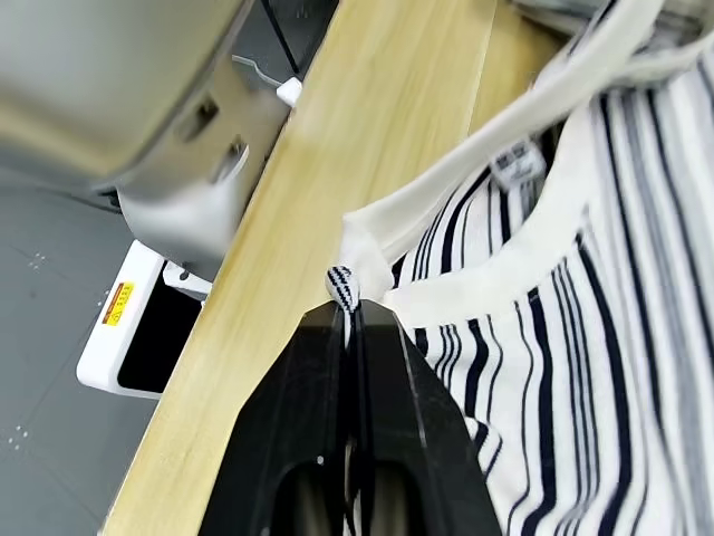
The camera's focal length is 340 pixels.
* **foreground pick, the spot at pixel (347, 121) vs the spot at pixel (261, 352):** spot at pixel (261, 352)
* **the spot at pixel (369, 189) camera range (inches):** 6
* **distance from the spot at pixel (474, 275) to the spot at pixel (261, 352) (inches):** 3
* **the spot at pixel (604, 190) z-depth (inches):** 5
* **distance camera to the spot at pixel (150, 440) (inches):** 5
* **the spot at pixel (474, 275) camera depth (inches):** 5
